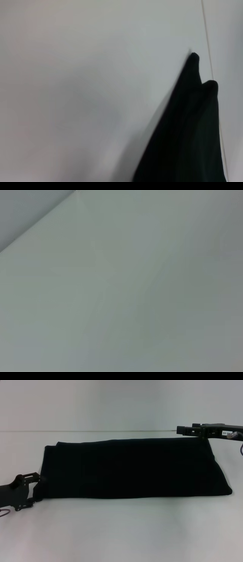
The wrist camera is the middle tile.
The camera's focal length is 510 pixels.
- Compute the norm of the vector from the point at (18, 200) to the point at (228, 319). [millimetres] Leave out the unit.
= 607
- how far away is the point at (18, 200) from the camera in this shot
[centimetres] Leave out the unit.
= 102.1
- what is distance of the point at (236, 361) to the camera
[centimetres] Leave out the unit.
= 48.6
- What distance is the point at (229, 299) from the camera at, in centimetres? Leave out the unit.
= 57.5
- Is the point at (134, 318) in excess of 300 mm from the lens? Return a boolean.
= True
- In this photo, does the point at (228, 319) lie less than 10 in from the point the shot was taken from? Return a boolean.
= False
